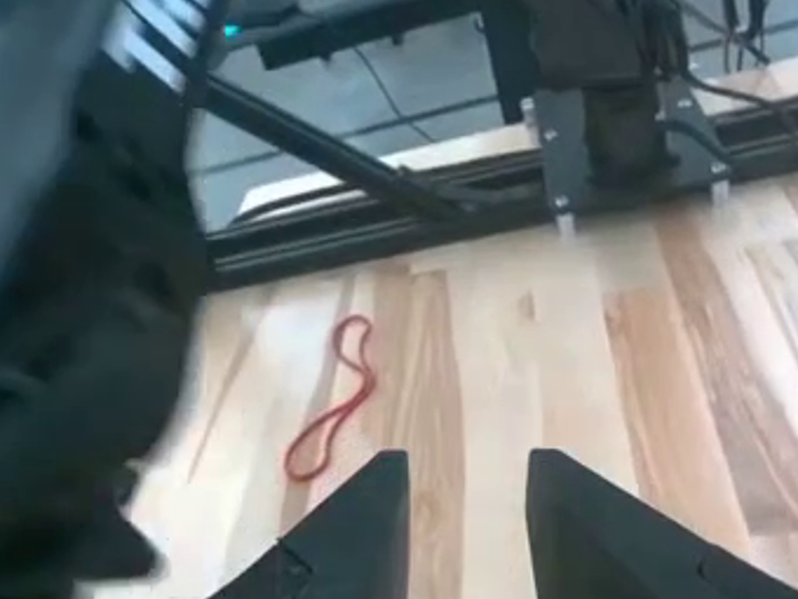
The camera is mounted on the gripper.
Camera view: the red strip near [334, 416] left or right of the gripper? left
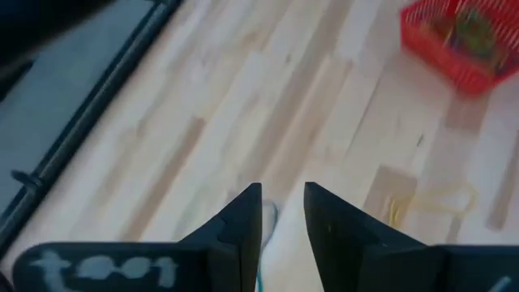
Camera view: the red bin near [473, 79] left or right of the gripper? right
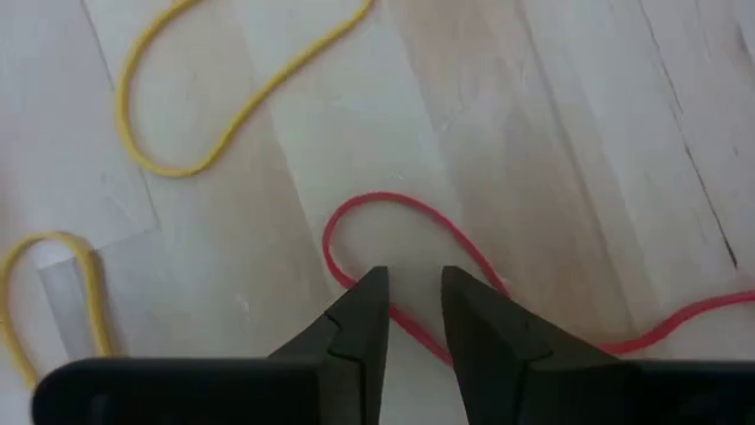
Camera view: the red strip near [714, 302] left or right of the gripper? right
